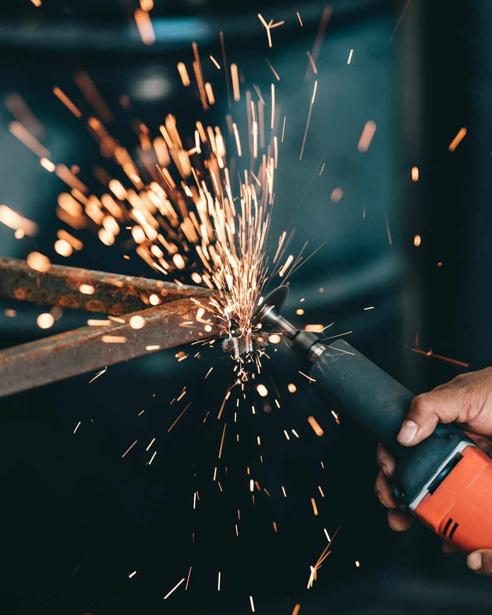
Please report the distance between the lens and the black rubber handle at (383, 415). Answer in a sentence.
In this image, the depth of the black rubber handle at (383, 415) is roughly 82.9 cm.
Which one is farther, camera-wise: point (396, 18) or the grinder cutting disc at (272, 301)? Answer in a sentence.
Between point (396, 18) and the grinder cutting disc at (272, 301), the greater distance from the camera belongs to point (396, 18).
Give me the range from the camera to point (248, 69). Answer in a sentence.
From where the picture was taken, point (248, 69) is about 113.4 cm away.
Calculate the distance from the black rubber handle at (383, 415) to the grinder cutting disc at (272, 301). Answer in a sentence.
A straight line from the black rubber handle at (383, 415) to the grinder cutting disc at (272, 301) would be 15.1 cm long.
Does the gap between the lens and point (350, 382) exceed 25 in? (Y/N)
Y
